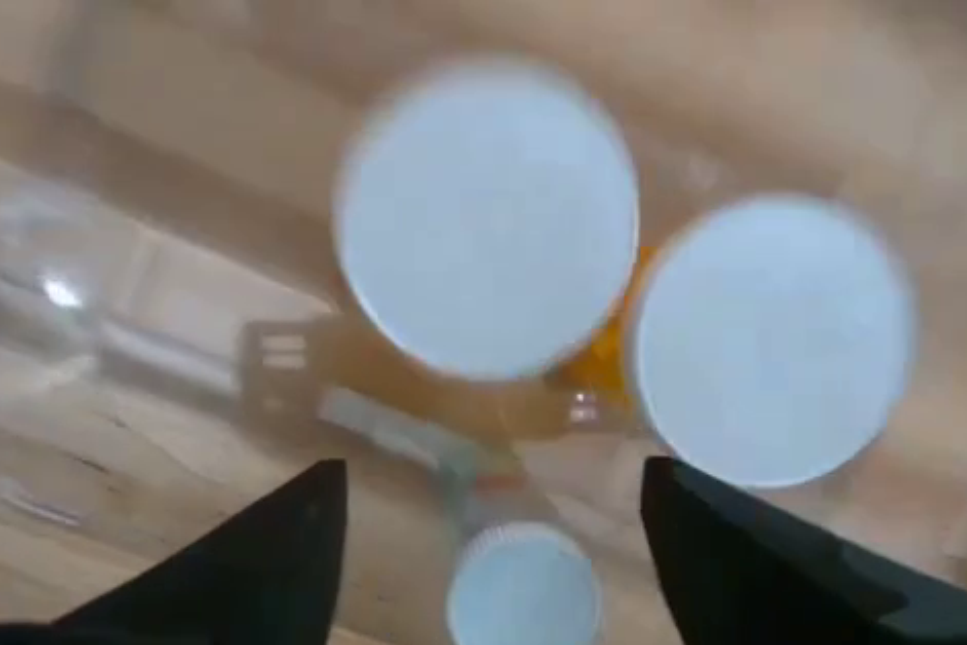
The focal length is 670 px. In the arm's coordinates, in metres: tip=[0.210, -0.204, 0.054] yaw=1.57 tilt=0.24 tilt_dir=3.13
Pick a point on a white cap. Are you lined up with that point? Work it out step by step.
White cap: at (777, 315)
Going straight down, the gripper lands at: (479, 408)
Error right in the image ≈ 0.040 m
Error up in the image ≈ 0.028 m
Image right, in the arm's axes = (cos(yaw), sin(yaw)) = (cos(1.57), sin(1.57)) = (0.001, 1.000)
Image up, in the arm's axes = (-sin(yaw), cos(yaw)) = (-1.000, 0.001)
Move = error right × image right + error up × image up = 0.040 × (0.001, 1.000) + 0.028 × (-1.000, 0.001) = (-0.028, 0.040) m
New position = tip + move = (0.210, -0.204) + (-0.028, 0.040) = (0.182, -0.164) m
Length of the move = √((-0.028)² + 0.040²) = 0.049 m
Lined up (within 0.02 m)? 0.049 ≥ 0.02, so no
